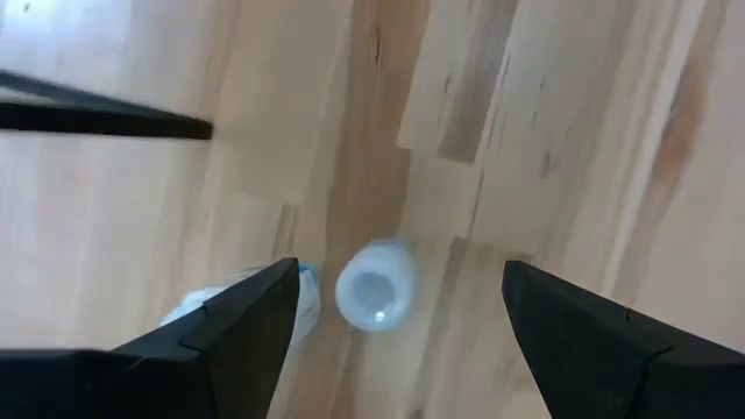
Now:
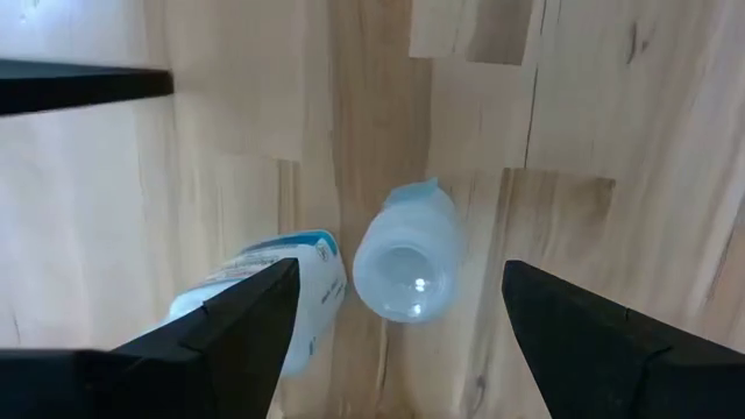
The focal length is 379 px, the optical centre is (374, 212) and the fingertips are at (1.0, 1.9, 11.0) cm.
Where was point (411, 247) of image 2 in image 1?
[384, 275]
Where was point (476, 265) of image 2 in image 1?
[426, 310]
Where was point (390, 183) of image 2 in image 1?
[370, 235]
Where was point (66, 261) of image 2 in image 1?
[71, 264]
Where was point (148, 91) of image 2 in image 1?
[189, 134]
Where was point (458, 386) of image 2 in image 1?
[399, 418]
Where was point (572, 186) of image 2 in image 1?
[502, 255]
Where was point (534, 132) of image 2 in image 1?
[478, 214]
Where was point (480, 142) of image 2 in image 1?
[439, 215]
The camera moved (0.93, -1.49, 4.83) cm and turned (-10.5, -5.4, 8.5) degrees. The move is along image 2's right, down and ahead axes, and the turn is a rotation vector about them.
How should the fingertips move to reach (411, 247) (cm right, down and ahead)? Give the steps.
Same point in image 1: (384, 275)
Lens distortion: small
Without the rotation = (384, 275) rotated by (10.5, 5.4, -8.5) degrees = (424, 201)
Shift in y = 201 − 247 = -46 px
Pixels from centre = 201 − 212 = -11 px
Depth = (focal length × move down − pixels from centre × move ahead) ÷ shift = (379 × (-1.49) − (-11) × 4.83) ÷ (-46) = (-564.71 − (-53.13)) ÷ (-46) = -511.58 ÷ (-46) = 11.1 cm
Right of the camera = (x − centre x) × depth ÷ focal length = (411 − 374) × 11.1 ÷ 379 = 1.1 cm
Down from the camera = (y − centre y) × depth ÷ focal length = (247 − 212) × 11.1 ÷ 379 = 1.0 cm
From the fingertips = (right, down, depth) − fingertips = (1.1, 1.0, 11.1) − (1.0, 1.9, 11.0) = (0.1, -0.9, 0.1) cm
Would the fingertips close on that exact spot? yes
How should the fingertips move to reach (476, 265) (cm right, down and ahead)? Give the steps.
Same point in image 1: (426, 310)
Lens distortion: small
Without the rotation = (426, 310) rotated by (10.5, 5.4, -8.5) degrees = (470, 229)
Shift in y = 229 − 265 = -36 px
Pixels from centre = 229 − 212 = 17 px
Depth = (focal length × move down − pixels from centre × move ahead) ÷ shift = (379 × (-1.49) − 17 × 4.83) ÷ (-36) = (-564.71 − 82.11) ÷ (-36) = -646.82 ÷ (-36) = 18.0 cm
Right of the camera = (x − centre x) × depth ÷ focal length = (476 − 374) × 18.0 ÷ 379 = 4.8 cm
Down from the camera = (y − centre y) × depth ÷ focal length = (265 − 212) × 18.0 ÷ 379 = 2.5 cm
From the fingertips = (right, down, depth) − fingertips = (4.8, 2.5, 18.0) − (1.0, 1.9, 11.0) = (3.8, 0.6, 7.0) cm
Would the fingertips close on that exact spot? no
